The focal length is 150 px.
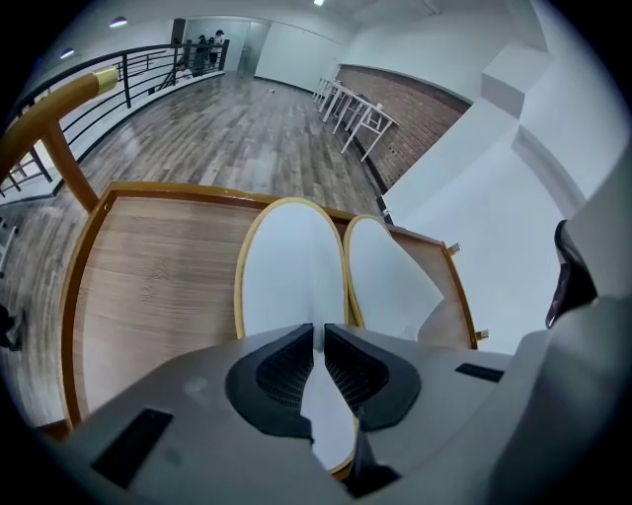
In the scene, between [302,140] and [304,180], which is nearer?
[304,180]

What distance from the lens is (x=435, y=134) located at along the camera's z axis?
106.5cm

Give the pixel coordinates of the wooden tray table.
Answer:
[179, 188]

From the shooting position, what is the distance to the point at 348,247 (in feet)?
0.568

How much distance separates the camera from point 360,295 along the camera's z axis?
0.156 m

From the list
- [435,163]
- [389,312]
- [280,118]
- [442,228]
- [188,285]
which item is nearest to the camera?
[188,285]

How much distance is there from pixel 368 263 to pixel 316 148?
197.4 centimetres

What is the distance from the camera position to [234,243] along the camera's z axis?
0.434 feet

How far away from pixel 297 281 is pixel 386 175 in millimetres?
2088

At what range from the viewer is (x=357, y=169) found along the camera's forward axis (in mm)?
1819

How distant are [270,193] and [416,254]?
1.041 m

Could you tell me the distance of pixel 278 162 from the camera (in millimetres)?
1240

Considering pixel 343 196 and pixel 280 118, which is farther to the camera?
pixel 280 118

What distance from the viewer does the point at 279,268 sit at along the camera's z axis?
0.125m

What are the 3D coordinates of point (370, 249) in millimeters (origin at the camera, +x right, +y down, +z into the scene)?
(63, -4, 178)

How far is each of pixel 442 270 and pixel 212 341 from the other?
0.421 metres

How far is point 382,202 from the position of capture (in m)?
1.527

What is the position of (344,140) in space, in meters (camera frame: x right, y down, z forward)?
(0.422, -1.910, 2.181)
